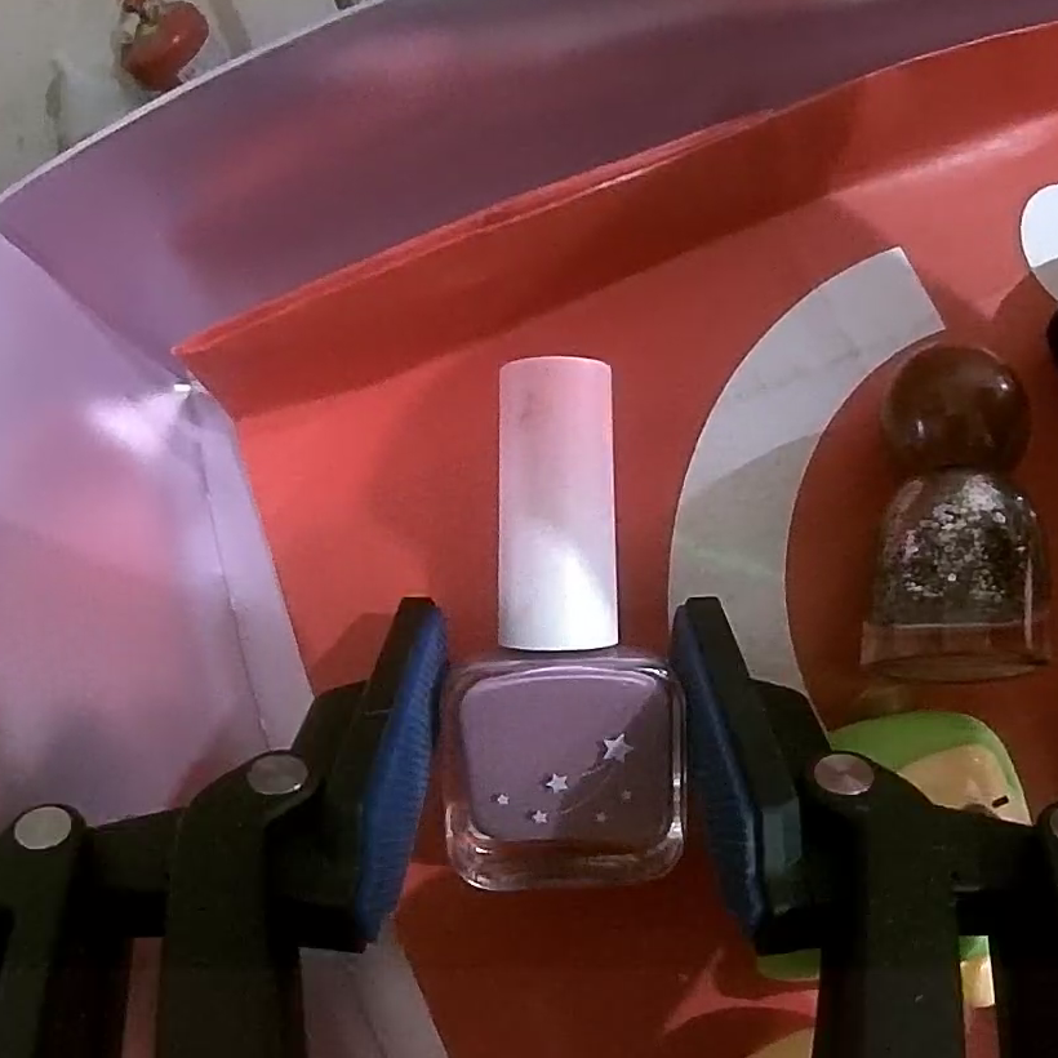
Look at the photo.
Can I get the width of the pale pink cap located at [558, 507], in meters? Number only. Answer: 0.018
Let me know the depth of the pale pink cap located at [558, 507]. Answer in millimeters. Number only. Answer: 121
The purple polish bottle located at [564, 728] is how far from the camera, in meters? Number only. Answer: 0.106
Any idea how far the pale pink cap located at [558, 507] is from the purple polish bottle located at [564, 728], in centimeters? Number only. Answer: 3.3
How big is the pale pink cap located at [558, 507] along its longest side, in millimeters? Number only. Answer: 47
